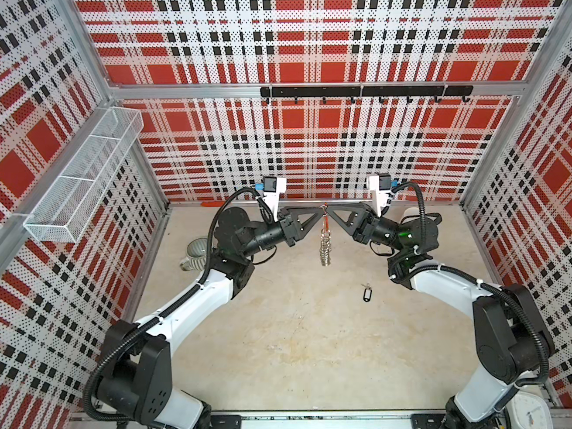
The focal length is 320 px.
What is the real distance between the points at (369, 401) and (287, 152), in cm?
81.6
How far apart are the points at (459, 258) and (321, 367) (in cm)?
59.4
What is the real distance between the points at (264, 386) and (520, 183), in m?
0.952
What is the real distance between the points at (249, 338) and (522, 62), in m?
1.080
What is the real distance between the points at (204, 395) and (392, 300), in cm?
59.0
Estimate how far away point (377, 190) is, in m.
0.665
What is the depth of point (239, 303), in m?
0.979
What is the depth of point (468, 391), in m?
0.612
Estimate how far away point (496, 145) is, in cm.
105.1
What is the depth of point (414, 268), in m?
0.655
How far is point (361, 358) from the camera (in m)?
0.862
